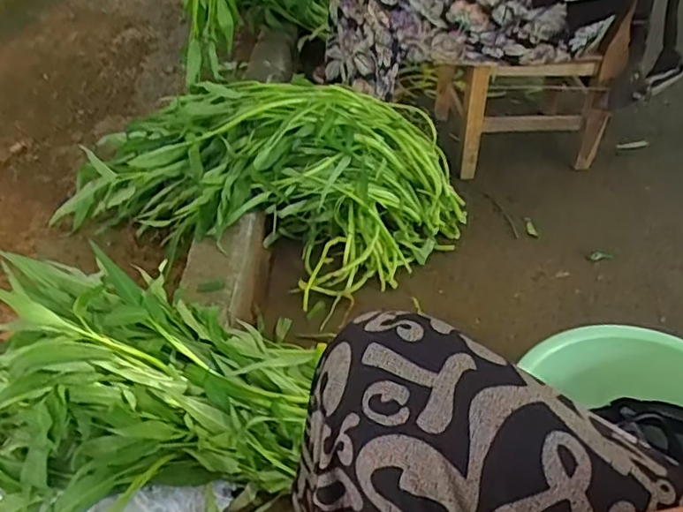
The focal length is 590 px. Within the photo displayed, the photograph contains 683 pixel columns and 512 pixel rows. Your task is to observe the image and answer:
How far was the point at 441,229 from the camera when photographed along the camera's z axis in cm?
120.7

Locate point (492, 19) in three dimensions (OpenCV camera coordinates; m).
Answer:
(0.288, -0.450, 1.128)

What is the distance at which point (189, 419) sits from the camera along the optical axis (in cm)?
66.6

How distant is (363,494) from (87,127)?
1.384 meters

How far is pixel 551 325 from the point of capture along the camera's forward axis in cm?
102.9

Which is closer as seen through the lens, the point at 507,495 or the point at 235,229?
the point at 507,495

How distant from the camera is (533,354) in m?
0.823

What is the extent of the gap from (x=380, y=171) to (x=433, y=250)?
0.190 metres

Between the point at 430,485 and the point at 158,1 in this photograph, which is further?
the point at 158,1

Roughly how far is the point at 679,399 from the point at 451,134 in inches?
39.13

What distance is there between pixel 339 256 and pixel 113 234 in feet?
1.481

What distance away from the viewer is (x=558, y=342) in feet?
2.718

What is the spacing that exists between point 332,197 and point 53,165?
2.360ft

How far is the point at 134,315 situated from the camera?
67.1 centimetres

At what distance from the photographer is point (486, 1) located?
1.117 metres

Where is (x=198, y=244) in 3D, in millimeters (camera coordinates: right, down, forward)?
(-235, -18, 973)

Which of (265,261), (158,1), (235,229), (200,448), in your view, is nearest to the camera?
(200,448)

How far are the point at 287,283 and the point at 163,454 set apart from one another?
0.505 metres

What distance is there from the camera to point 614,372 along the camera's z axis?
0.830 metres

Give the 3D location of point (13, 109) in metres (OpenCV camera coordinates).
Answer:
(-0.855, -0.381, 1.546)

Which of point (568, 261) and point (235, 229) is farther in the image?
point (568, 261)

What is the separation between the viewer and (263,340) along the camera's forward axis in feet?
2.651

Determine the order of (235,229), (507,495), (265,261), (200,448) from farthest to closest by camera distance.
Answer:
(265,261), (235,229), (200,448), (507,495)
